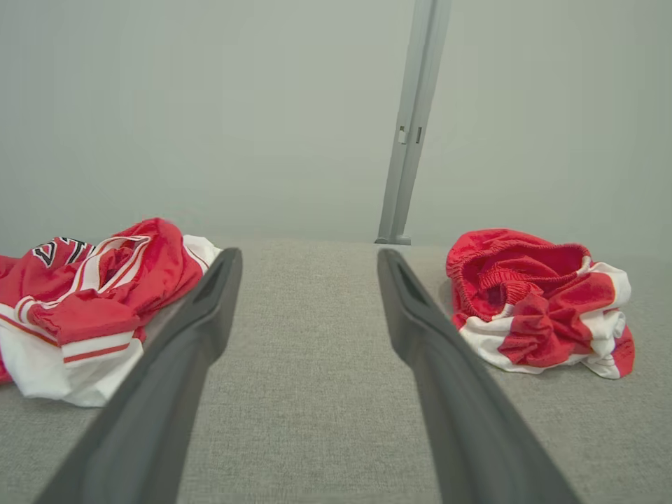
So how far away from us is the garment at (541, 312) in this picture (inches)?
11 in
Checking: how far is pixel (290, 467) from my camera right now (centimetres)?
22 cm
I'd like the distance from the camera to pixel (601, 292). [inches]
12 in
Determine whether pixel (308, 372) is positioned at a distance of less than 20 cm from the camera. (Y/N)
N
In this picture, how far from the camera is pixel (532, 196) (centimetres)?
87 cm
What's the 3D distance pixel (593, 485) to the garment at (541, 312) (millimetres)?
118 mm
